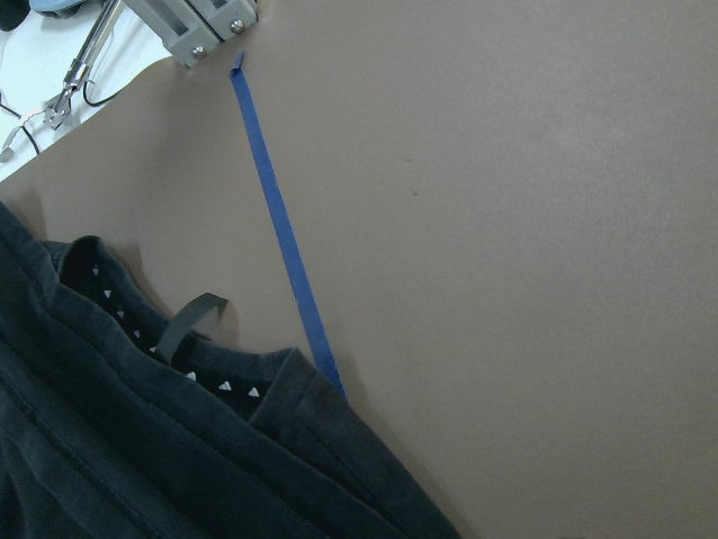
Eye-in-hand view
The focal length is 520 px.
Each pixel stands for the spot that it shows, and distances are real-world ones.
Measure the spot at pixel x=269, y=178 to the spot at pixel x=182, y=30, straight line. I'd say 131 mm.
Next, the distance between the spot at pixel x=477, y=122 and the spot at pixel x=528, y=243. About 73 mm apart.
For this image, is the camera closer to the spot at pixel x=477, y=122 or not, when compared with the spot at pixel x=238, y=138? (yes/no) Yes.
